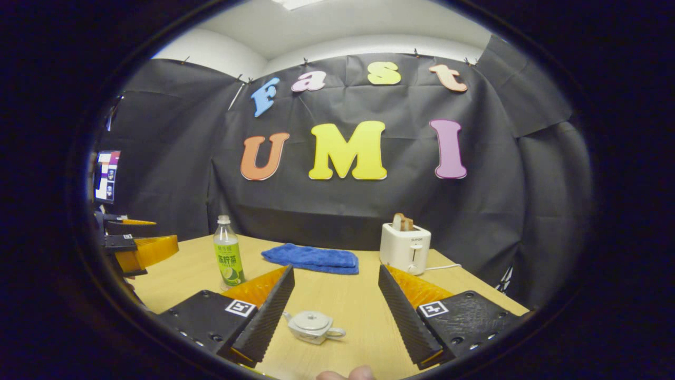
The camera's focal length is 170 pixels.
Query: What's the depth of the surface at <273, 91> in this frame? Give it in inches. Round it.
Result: 36 in
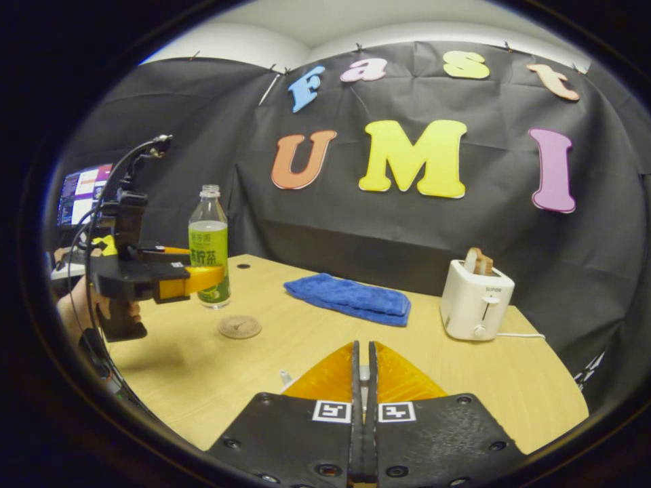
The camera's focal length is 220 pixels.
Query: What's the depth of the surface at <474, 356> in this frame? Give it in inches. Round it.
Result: 11 in
